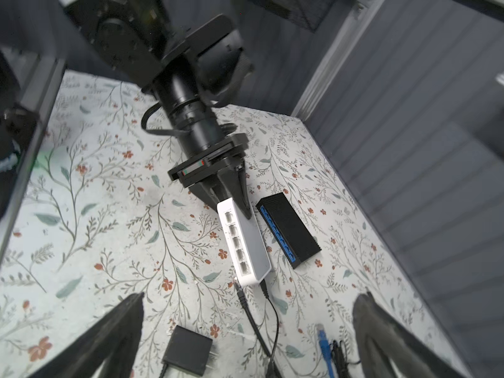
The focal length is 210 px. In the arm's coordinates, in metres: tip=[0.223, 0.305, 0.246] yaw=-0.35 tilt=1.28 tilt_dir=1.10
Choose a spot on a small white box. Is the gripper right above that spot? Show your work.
Small white box: at (248, 254)
Where the gripper would land: (177, 371)
Offset right in the image ~ 0.054 m
Offset up in the image ~ 0.101 m
Image right, in the arm's axes = (cos(yaw), sin(yaw)) = (cos(-0.35), sin(-0.35)) = (0.939, -0.343)
Image up, in the arm's axes = (-sin(yaw), cos(yaw)) = (0.343, 0.939)
Move = offset right * image right + offset up * image up = 0.054 * (0.939, -0.343) + 0.101 * (0.343, 0.939) = (0.085, 0.076) m
Goal = tip + move = (0.223, 0.305) + (0.085, 0.076) = (0.308, 0.381) m
Length of the move = sqrt(0.085**2 + 0.076**2) = 0.114 m
Lined up (within 0.02 m)? 0.114 >= 0.02, so no
